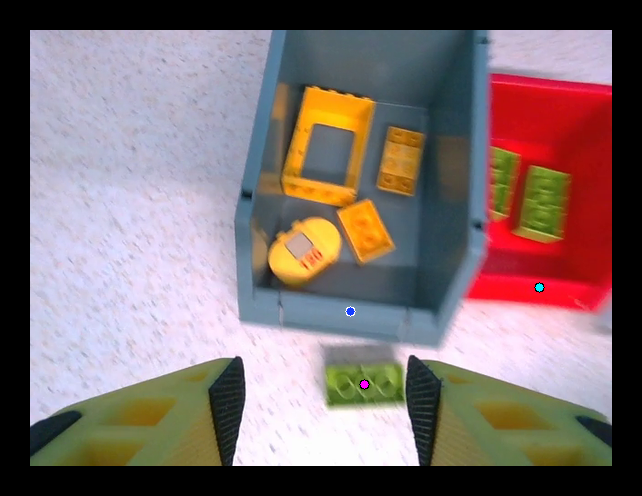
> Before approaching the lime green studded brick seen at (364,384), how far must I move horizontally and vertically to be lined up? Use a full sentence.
The gripper is lined up with the lime green studded brick seen at (364,384) once it moves 31 millimeters right and 153 millimeters down.
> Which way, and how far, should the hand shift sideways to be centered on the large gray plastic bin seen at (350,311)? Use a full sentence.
The left/right gap between the gripper fingers and the large gray plastic bin seen at (350,311) measures 17 millimeters right.
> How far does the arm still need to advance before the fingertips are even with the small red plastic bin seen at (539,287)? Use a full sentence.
The approach-axis offset between the TCP and the small red plastic bin seen at (539,287) is 169 millimeters.
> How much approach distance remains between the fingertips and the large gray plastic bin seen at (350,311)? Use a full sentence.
For the fingertips to be even with the large gray plastic bin seen at (350,311), the arm must advance 140 millimeters.
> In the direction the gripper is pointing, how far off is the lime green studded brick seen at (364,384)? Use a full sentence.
Measured along the approach axis, the fingertips are short of the lime green studded brick seen at (364,384) by 134 millimeters.
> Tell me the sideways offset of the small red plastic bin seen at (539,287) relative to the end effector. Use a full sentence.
Laterally, the small red plastic bin seen at (539,287) lies away from the gripper tips by 169 millimeters right.
